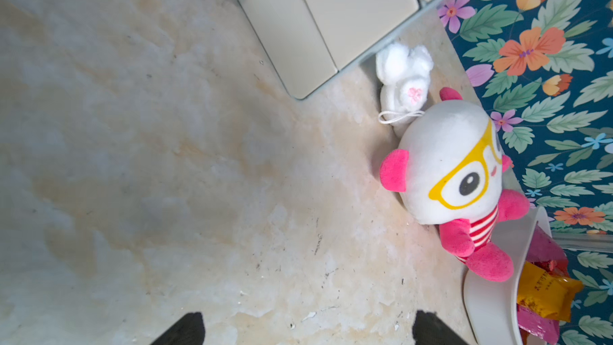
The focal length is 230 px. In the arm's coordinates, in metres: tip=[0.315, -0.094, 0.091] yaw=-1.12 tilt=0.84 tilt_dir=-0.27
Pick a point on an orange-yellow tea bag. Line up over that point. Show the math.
Orange-yellow tea bag: at (545, 293)
Where the gripper would land: (247, 284)
Error right in the picture ≈ 0.350 m
Error up in the picture ≈ -0.044 m
Picture right, in the arm's axes = (cos(yaw), sin(yaw)) = (cos(-1.12), sin(-1.12)) = (0.436, -0.900)
Picture up, in the arm's axes = (-sin(yaw), cos(yaw)) = (0.900, 0.436)
Move = error right × picture right + error up × picture up = 0.350 × (0.436, -0.900) + (-0.044) × (0.900, 0.436) = (0.113, -0.334) m
New position = tip + move = (0.315, -0.094) + (0.113, -0.334) = (0.428, -0.428) m
Length of the move = √(0.113² + (-0.334)²) = 0.353 m
Lined up before moving (within 0.02 m)? 0.353 ≥ 0.02, so no
